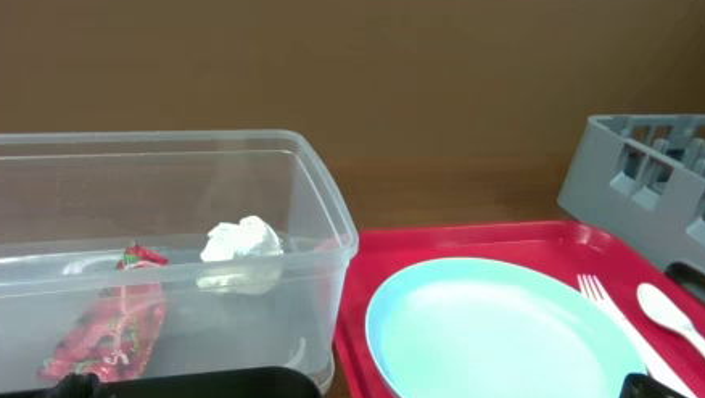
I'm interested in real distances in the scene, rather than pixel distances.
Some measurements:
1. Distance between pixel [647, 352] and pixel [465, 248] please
about 6.7 inches
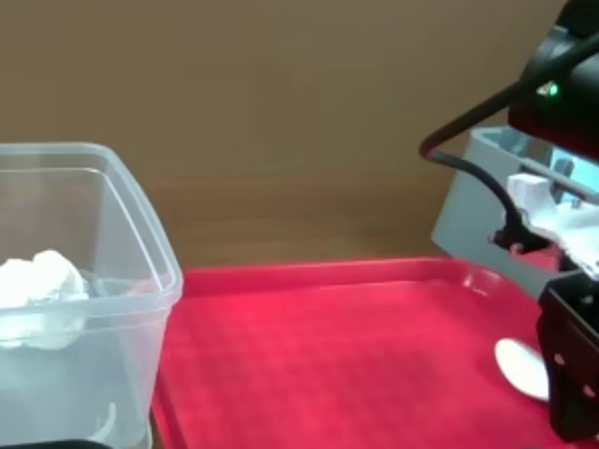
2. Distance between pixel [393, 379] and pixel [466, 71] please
about 16.8 inches
